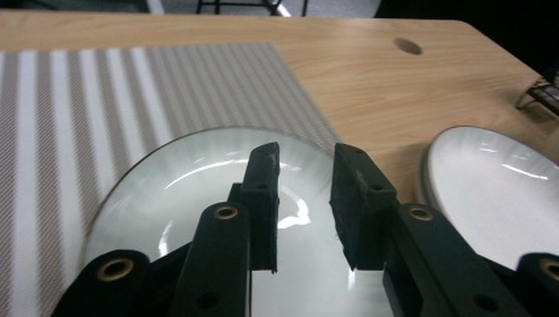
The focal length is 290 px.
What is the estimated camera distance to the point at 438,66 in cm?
43.7

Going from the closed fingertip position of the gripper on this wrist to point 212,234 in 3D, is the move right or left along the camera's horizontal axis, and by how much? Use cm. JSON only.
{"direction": "left", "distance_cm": 2.4}

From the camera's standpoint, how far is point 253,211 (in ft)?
0.255

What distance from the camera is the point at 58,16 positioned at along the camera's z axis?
30.4cm

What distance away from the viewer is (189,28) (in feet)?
1.133

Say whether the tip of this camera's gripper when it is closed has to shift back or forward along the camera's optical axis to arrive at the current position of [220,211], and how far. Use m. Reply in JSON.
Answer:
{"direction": "back", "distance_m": 0.042}

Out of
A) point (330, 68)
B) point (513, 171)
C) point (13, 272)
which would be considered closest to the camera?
point (13, 272)

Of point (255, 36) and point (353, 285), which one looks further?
point (255, 36)

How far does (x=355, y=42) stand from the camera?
0.421 meters

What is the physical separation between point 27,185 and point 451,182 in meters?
0.330

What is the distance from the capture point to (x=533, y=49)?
1.135 metres

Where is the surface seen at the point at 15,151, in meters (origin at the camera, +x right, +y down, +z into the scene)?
(-0.185, -0.005, 0.199)

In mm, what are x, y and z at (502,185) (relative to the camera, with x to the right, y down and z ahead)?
(218, 26, 277)

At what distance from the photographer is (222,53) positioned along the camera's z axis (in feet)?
1.076

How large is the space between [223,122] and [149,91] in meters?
0.075

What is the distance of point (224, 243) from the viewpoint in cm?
6.0

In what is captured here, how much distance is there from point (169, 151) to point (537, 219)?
323mm

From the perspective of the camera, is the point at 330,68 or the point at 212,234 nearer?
the point at 212,234

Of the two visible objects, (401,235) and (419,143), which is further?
(419,143)

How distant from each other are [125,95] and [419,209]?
0.854 feet

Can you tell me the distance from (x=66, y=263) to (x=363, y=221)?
0.573ft

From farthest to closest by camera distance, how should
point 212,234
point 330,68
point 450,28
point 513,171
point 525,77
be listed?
point 450,28 > point 525,77 > point 330,68 > point 513,171 > point 212,234

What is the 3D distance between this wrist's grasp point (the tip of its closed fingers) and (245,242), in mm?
56

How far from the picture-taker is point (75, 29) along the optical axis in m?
0.296

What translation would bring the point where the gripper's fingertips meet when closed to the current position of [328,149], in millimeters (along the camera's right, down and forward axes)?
(37, -16, 156)

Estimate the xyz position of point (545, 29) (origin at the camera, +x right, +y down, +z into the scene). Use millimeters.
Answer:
(1019, -496, 1096)

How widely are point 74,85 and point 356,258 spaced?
0.911 feet
